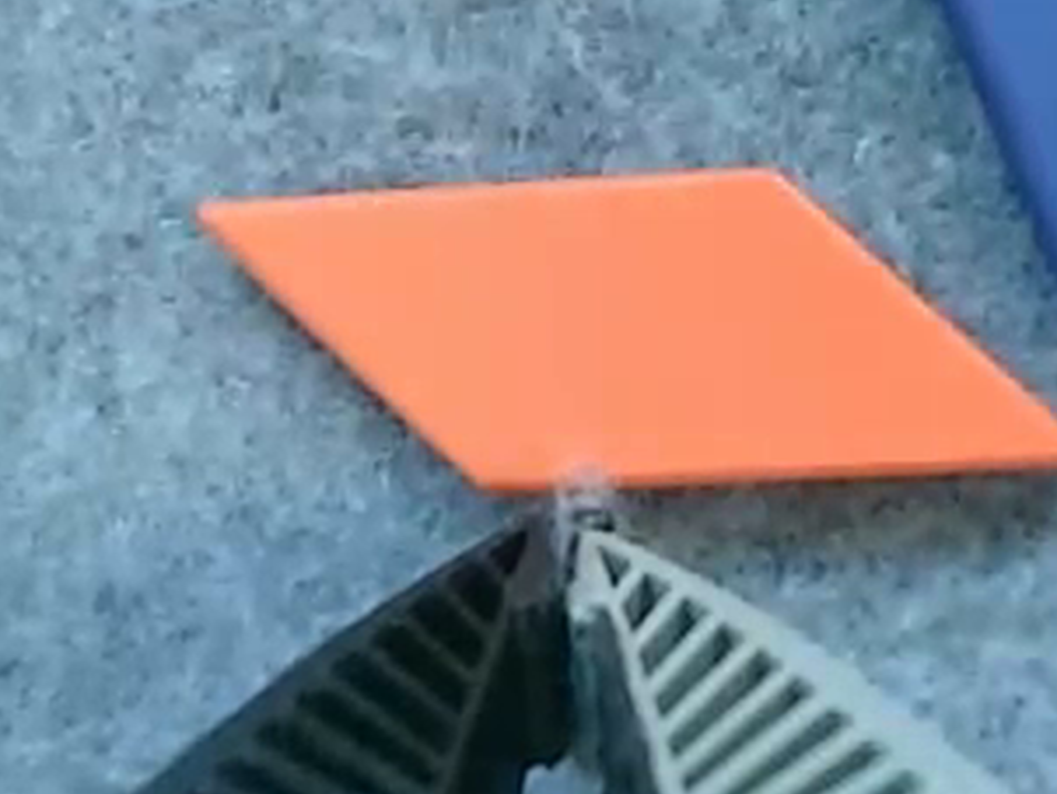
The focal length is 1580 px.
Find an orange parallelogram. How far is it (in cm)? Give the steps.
Location: (642, 323)
Opposite edges: (637, 176), (650, 487)
Apparent size = √((650 - 637)² + (487 - 176)²) = 311 px
Actual size ≈ 2.5 cm
Depth = focal length · actual size / apparent size = 1580 · 2.5 / 311 = 12.7 cm
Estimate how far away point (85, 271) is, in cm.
14.0
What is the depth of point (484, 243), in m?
0.128
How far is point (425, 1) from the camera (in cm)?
13.9
